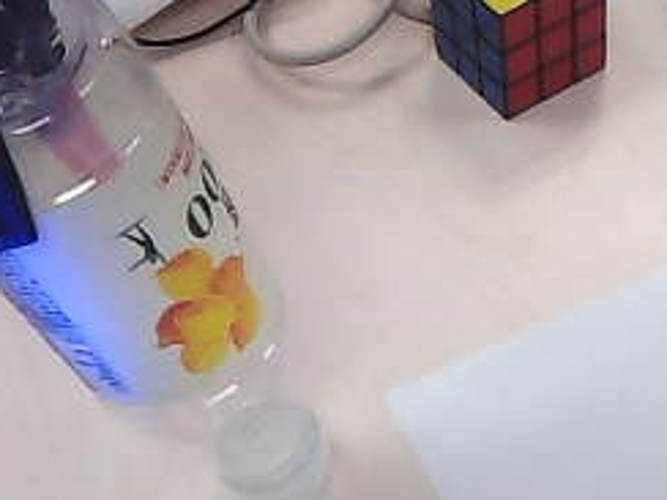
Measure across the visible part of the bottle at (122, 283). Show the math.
Actual size ≈ 6.4 cm
Edges: (47, 338), (236, 203)
Size in the image = √((236 − 47)² + (338 − 203)²) = 232 px
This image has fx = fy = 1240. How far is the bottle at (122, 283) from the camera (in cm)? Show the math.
Depth = focal length × actual size / size in the image = 1240 × 6.4 / 232 = 34.2 cm
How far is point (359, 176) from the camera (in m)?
0.552
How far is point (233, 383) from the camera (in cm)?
37.6
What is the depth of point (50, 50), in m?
0.301
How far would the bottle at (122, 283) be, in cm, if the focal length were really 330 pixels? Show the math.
Depth = focal length × actual size / size in the image = 330 × 6.4 / 232 = 9.1 cm
